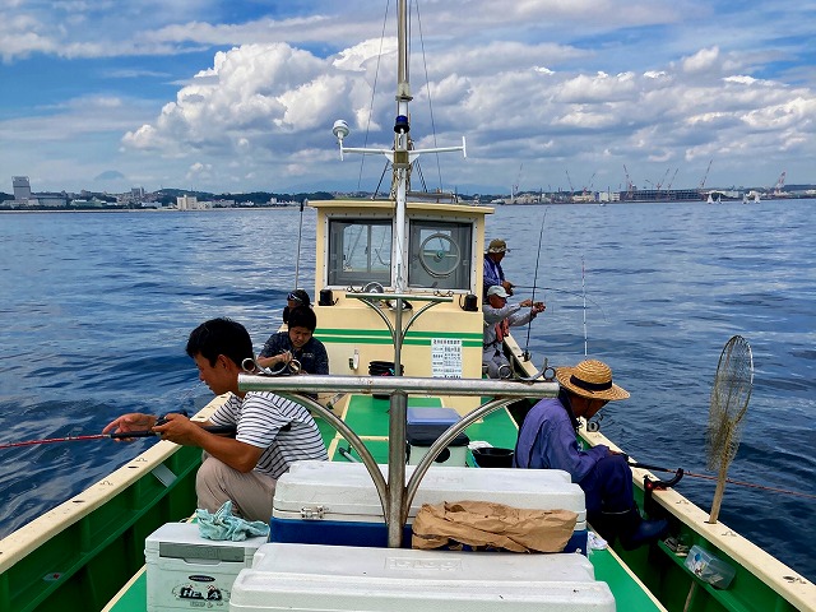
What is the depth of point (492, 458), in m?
4.578
